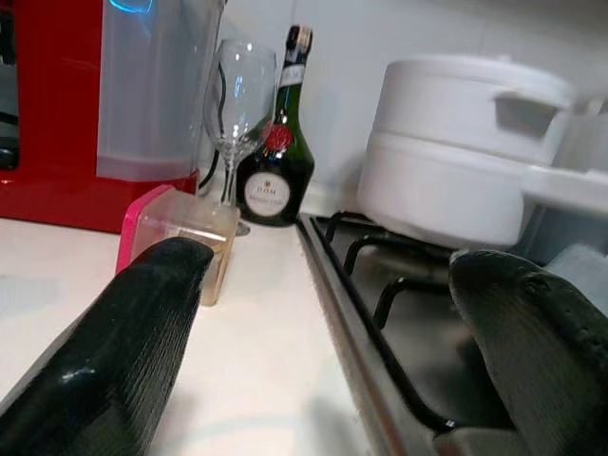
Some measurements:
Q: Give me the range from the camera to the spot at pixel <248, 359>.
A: 20.8 cm
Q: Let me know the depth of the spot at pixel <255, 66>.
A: 39.4 cm
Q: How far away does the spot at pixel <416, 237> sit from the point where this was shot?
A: 37.4 cm
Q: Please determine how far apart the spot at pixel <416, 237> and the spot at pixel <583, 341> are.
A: 32.1 cm
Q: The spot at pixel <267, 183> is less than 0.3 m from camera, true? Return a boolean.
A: false
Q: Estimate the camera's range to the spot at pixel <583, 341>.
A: 6.0 cm
